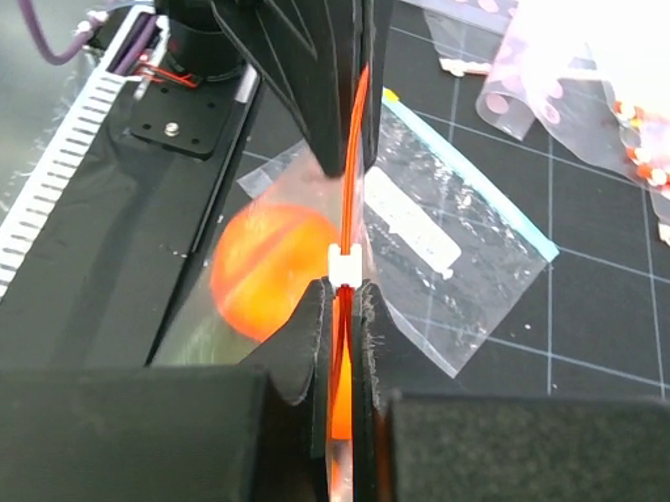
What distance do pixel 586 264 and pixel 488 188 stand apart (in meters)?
0.113

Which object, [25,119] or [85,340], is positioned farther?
[25,119]

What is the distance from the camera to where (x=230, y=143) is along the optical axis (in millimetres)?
434

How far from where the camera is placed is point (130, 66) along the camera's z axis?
0.445 meters

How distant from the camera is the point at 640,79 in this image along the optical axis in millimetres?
573

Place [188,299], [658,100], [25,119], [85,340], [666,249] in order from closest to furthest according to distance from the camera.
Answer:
[85,340] → [188,299] → [25,119] → [666,249] → [658,100]

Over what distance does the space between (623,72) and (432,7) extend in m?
0.236

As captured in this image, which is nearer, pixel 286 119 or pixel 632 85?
pixel 286 119

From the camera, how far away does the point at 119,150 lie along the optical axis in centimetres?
41.0

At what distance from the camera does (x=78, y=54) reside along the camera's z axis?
440mm

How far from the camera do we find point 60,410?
1.31 inches

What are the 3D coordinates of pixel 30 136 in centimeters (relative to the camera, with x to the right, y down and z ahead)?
(-23.5, -8.8, 40.0)

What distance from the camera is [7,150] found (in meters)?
0.392

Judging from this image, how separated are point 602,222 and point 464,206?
0.478 ft

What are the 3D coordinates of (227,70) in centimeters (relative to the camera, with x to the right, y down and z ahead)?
(-9.1, -15.4, 43.4)

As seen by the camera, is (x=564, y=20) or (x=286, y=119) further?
(x=564, y=20)

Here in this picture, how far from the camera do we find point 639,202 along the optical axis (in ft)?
1.661

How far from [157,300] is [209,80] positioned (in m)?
0.196

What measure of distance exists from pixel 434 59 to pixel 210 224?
297 millimetres

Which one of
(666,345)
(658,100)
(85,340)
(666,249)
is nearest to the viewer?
(85,340)

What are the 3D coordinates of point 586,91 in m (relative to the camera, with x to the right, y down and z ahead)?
(0.280, -0.178, 0.553)

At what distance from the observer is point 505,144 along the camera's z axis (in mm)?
500

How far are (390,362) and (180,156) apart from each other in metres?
0.369
